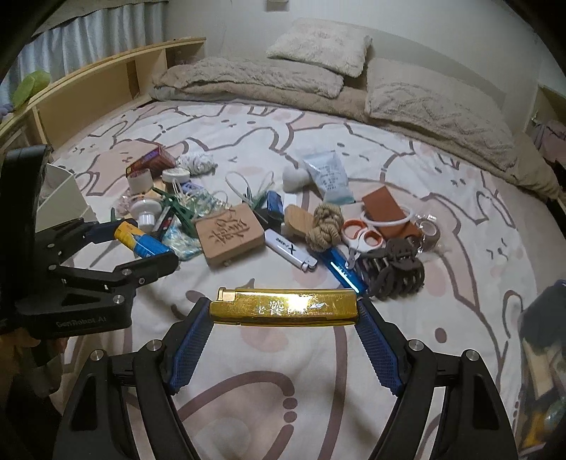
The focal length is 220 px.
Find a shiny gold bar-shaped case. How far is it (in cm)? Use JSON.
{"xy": [283, 307], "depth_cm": 10.7}
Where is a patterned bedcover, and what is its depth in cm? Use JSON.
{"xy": [283, 372], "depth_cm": 17.6}
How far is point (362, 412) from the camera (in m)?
0.148
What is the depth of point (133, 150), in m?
0.447
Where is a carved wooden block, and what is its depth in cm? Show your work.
Pixel: (230, 235)
Edge pixels: (201, 246), (259, 222)
Apparent size = √((259 − 201)² + (246 − 222)²) = 63 px
Actual size ≈ 7.4 cm
Distance from the camera = focal length × actual size / apparent size = 220 × 7.4 / 63 = 25.8 cm
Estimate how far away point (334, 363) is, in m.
0.182
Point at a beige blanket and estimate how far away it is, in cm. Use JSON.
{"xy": [425, 103], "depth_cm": 50.8}
